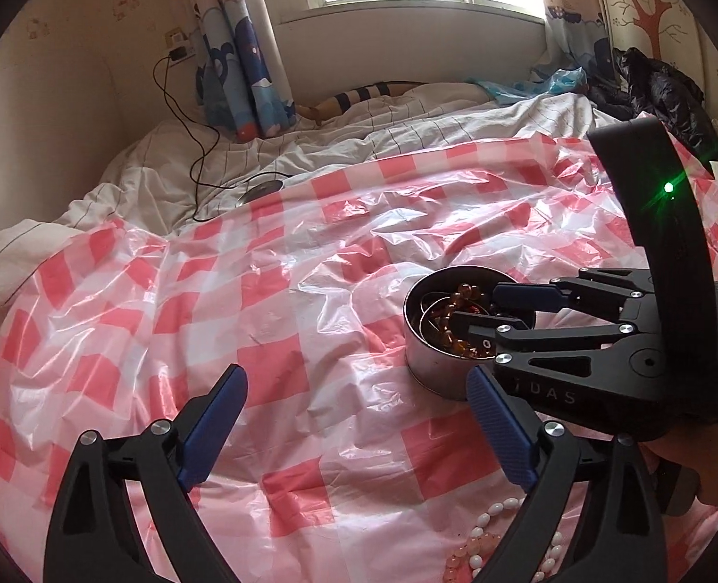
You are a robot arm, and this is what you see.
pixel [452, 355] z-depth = 16.6 cm
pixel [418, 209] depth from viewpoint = 36.6 cm
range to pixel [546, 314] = 22.0 cm
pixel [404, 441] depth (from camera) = 17.0 cm
